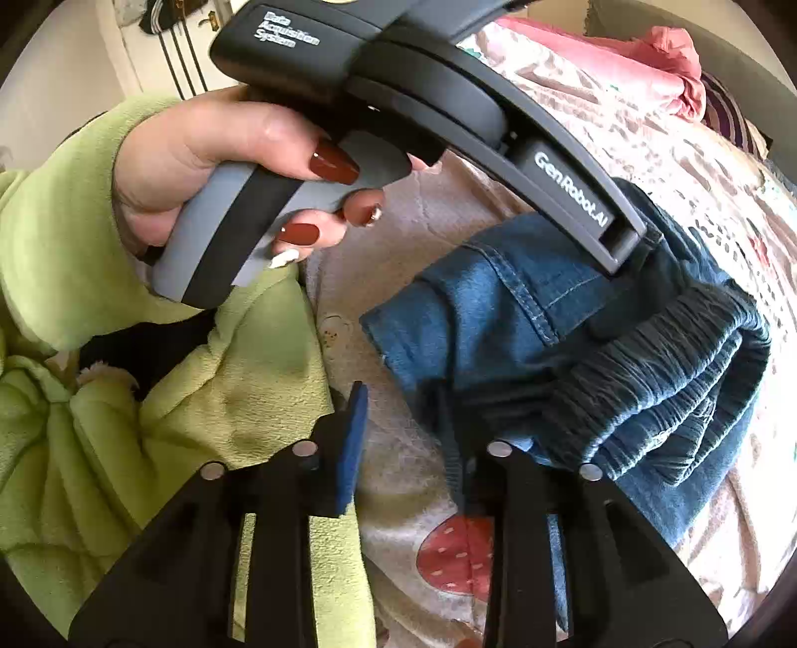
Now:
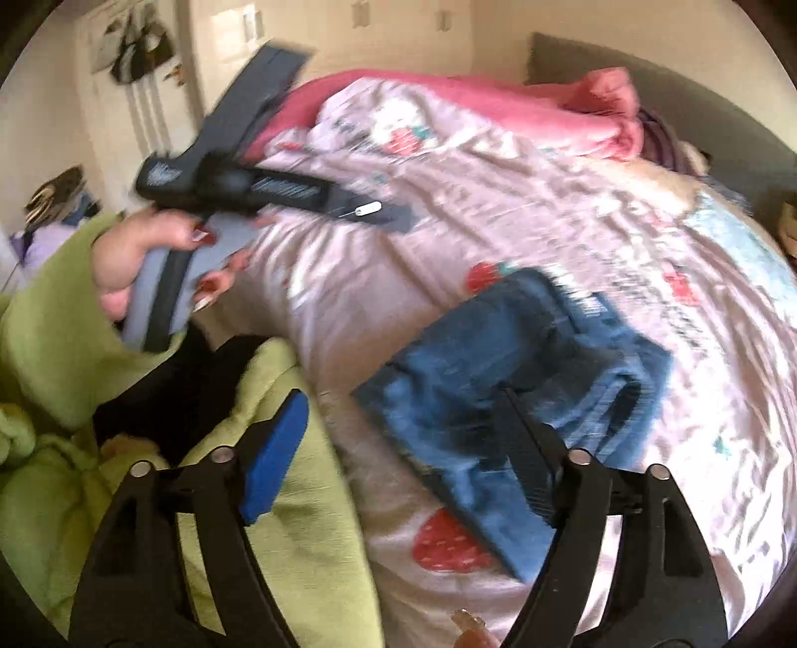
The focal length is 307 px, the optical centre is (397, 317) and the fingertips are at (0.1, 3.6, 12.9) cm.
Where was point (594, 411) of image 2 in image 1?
[703, 380]
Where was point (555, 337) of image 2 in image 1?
[656, 263]
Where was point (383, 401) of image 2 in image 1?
[407, 332]
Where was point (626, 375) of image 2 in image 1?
[750, 330]
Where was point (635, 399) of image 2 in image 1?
[758, 369]
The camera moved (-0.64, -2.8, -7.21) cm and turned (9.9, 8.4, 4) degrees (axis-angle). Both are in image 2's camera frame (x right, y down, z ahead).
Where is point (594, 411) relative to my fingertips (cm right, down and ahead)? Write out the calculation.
Match in image 1: (703, 380)
Lens distortion: too large to triangulate
Estimated depth ≈ 16.0 cm
Right of the camera ≈ 12.6 cm
Down from the camera ≈ 6.0 cm
Offset = (right, down, depth) - fingertips = (12.6, 6.0, 16.0) - (0.1, 3.6, 12.9) = (12.5, 2.4, 3.1) cm
Would the fingertips close on that exact spot? no
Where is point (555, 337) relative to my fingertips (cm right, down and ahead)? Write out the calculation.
Match in image 1: (656, 263)
Lens distortion: too large to triangulate
Estimated depth ≈ 19.3 cm
Right of the camera ≈ 11.0 cm
Down from the camera ≈ 1.4 cm
Offset = (right, down, depth) - fingertips = (11.0, 1.4, 19.3) - (0.1, 3.6, 12.9) = (10.9, -2.2, 6.4) cm
Would the fingertips close on that exact spot? no
